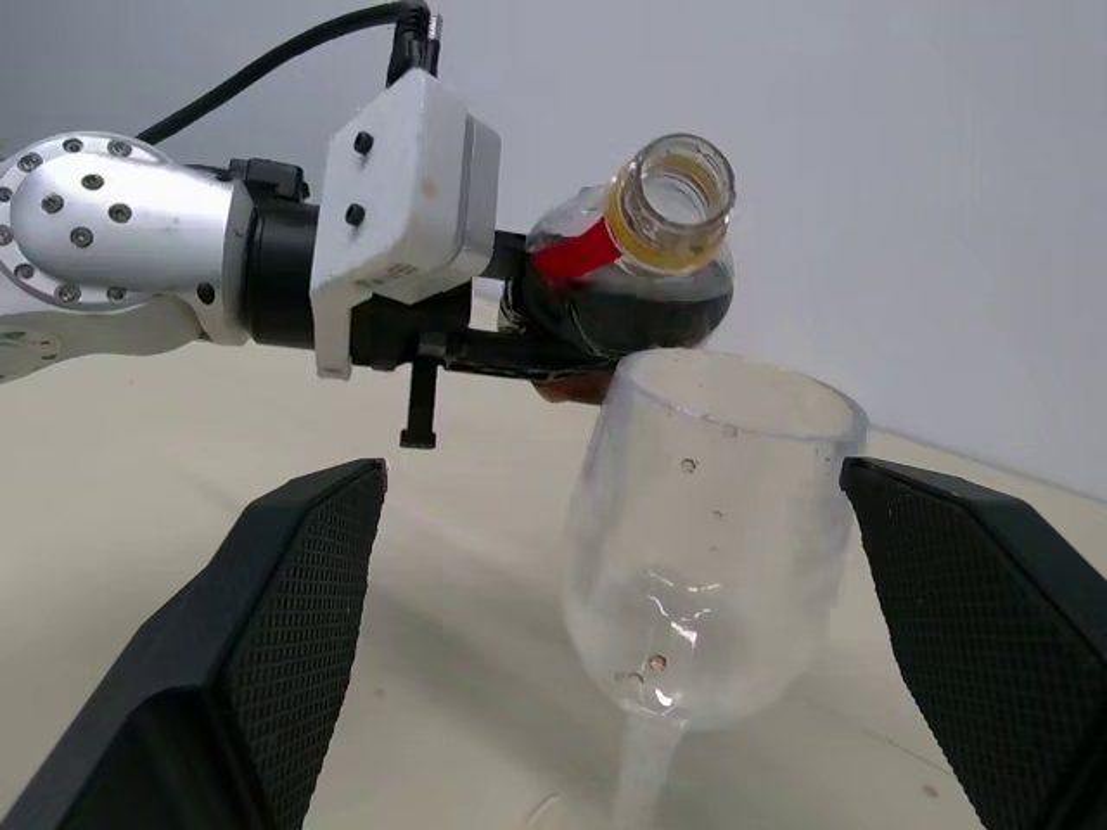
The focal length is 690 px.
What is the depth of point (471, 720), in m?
0.27
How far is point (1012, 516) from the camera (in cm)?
7.4
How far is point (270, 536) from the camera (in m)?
0.07
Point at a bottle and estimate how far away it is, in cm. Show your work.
Location: (628, 275)
Opposite edges: (599, 354), (666, 136)
Apparent size = sqrt((666 - 599)**2 + (354 - 136)**2) = 228 px
Actual size ~ 6.7 cm
Depth = focal length * actual size / apparent size = 690 * 6.7 / 228 = 20.3 cm
